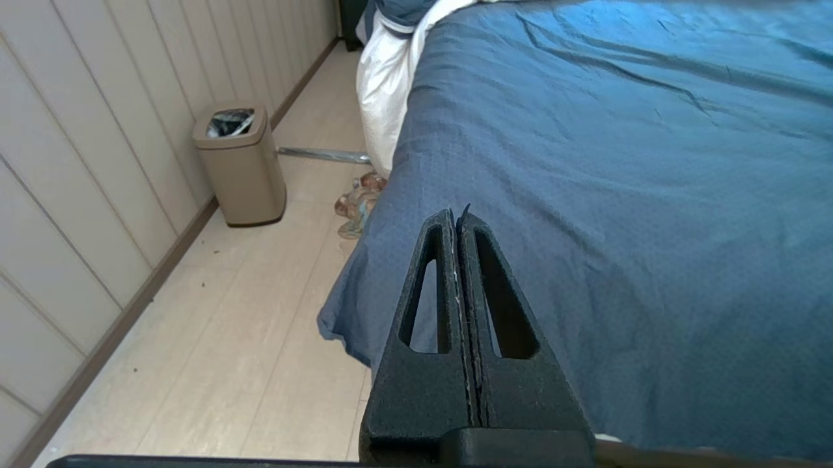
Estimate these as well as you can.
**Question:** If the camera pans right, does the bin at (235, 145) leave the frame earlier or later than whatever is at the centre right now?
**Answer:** earlier

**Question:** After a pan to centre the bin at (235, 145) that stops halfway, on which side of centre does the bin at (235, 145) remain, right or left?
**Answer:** left

